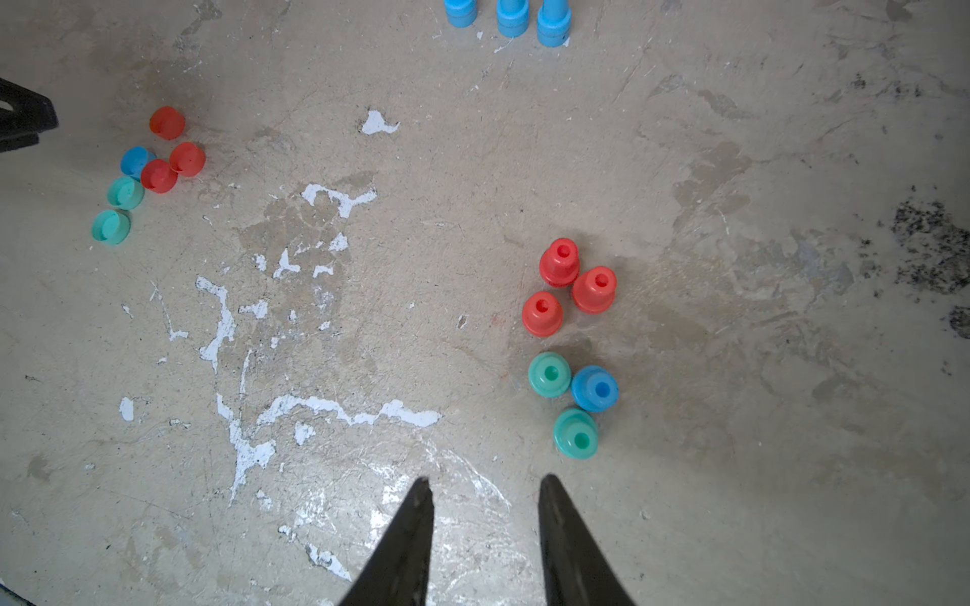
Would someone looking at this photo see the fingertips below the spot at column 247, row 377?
Yes
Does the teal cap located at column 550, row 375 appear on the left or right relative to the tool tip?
Right
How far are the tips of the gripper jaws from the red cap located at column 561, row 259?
13.6 cm
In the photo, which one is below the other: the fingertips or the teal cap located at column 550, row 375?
The fingertips
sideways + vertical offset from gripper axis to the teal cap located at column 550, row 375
3.7 cm right and 3.1 cm down
